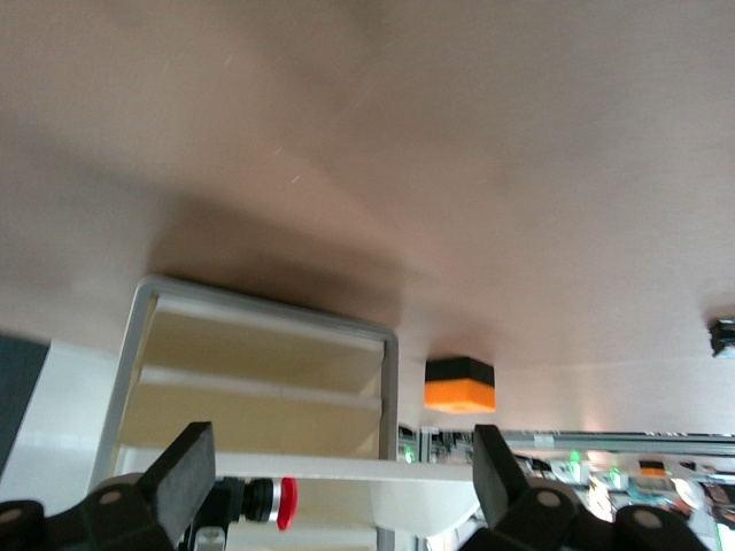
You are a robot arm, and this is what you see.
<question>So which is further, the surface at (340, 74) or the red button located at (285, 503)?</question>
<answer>red button located at (285, 503)</answer>
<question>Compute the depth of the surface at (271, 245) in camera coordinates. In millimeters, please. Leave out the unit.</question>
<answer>351</answer>
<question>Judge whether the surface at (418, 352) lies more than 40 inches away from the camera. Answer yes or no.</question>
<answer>No</answer>
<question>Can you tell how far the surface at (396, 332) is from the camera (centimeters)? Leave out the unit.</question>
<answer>53.9</answer>
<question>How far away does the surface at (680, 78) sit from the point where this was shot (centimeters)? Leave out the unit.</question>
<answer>18.1</answer>
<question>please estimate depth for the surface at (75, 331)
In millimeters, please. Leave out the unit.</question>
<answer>657</answer>
